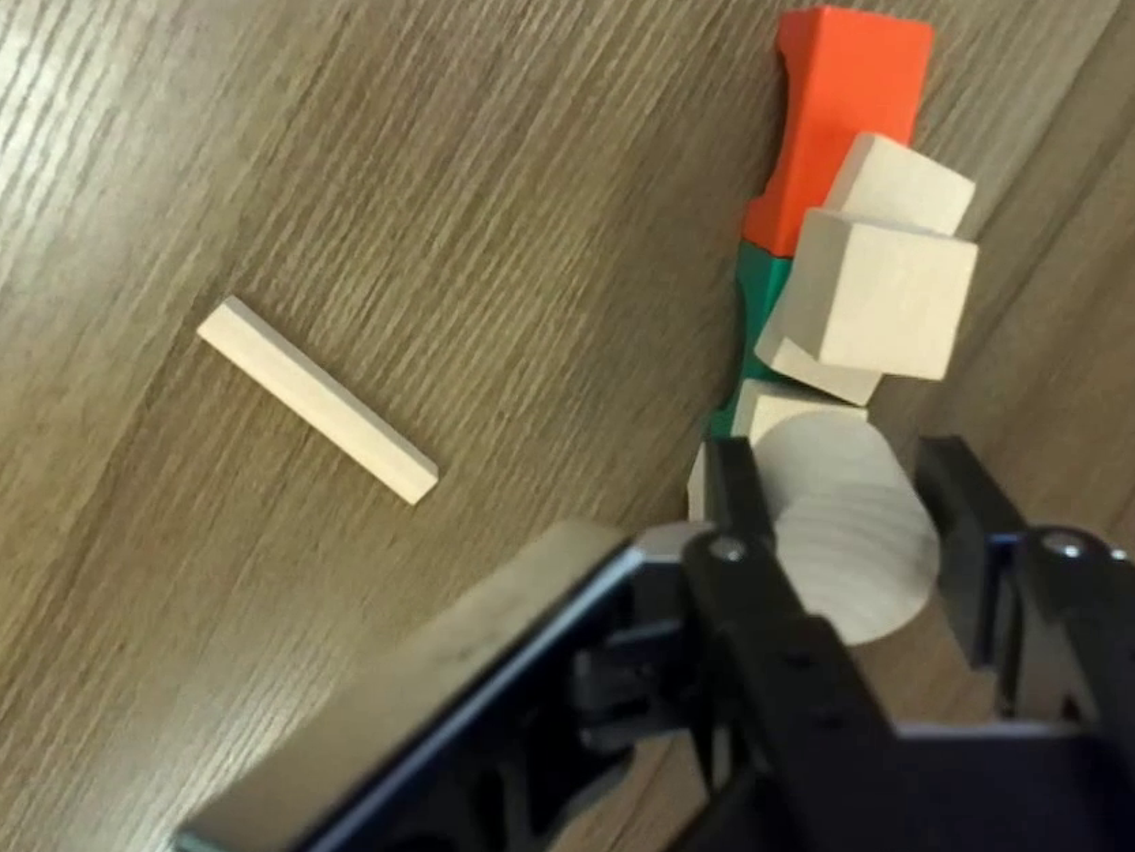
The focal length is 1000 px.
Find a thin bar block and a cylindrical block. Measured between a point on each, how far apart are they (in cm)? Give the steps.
Thin bar block: at (318, 401), depth ≈ 25.6 cm
Cylindrical block: at (853, 560), depth ≈ 16.0 cm
Difference across the image ≈ 12.3 cm
Depth difference = 25.6 − 16.0 = 9.6 cm
Distance = √(difference across the image² + depth difference²) = √(12.3² + 9.6²) = 15.6 cm
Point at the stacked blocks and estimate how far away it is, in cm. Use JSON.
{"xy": [891, 301], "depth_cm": 21.3}
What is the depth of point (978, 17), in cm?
28.3
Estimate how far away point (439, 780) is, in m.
0.091
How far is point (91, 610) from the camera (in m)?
0.275
